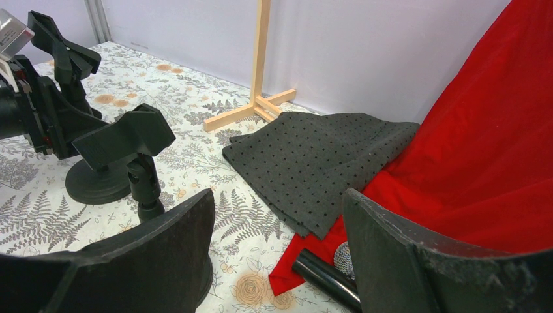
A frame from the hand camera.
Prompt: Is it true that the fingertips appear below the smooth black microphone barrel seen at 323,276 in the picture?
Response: no

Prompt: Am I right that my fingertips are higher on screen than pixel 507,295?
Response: yes

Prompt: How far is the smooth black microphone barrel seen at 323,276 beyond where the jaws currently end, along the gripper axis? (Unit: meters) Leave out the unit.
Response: 0.03

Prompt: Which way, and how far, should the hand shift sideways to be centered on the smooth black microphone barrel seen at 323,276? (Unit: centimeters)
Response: 6 to the right

